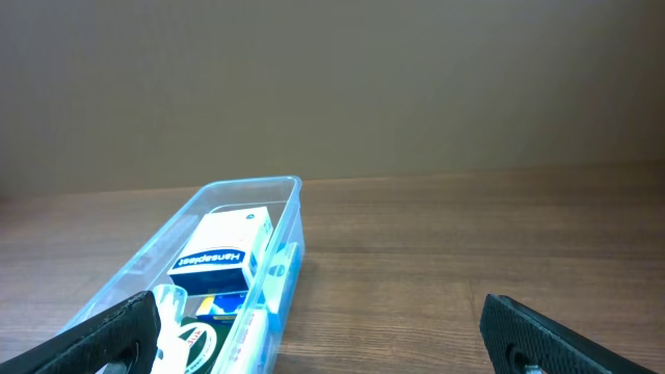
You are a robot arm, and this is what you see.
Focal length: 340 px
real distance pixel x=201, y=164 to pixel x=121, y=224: 178 mm
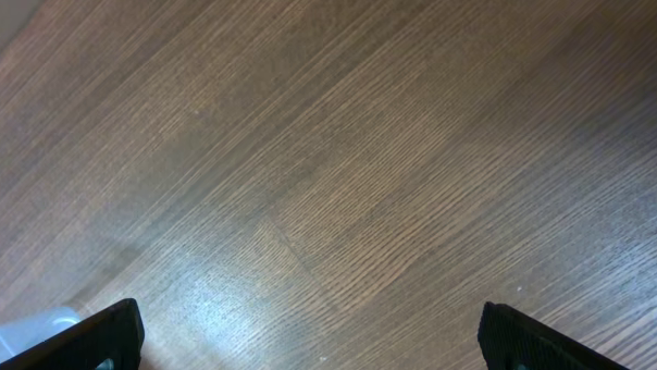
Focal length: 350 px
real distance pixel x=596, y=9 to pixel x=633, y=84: 57 mm
